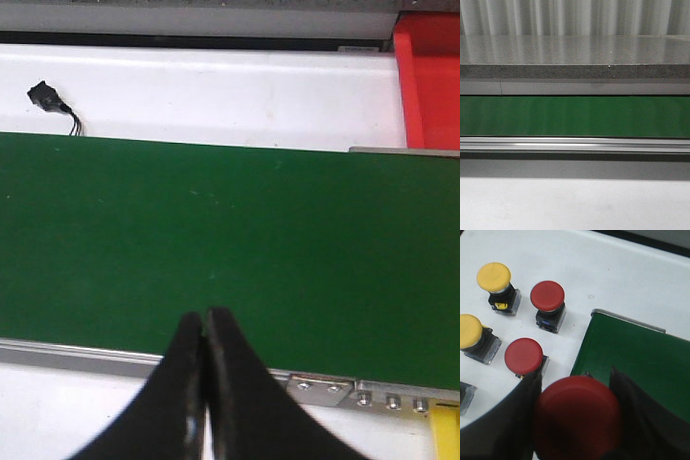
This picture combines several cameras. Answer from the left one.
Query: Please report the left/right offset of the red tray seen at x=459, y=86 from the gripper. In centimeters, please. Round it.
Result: right 22 centimeters
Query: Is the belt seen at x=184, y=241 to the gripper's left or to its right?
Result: left
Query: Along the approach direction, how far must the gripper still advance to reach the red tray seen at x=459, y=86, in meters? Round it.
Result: 0.34 meters
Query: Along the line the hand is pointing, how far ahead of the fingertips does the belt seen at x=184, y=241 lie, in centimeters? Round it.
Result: 17 centimeters
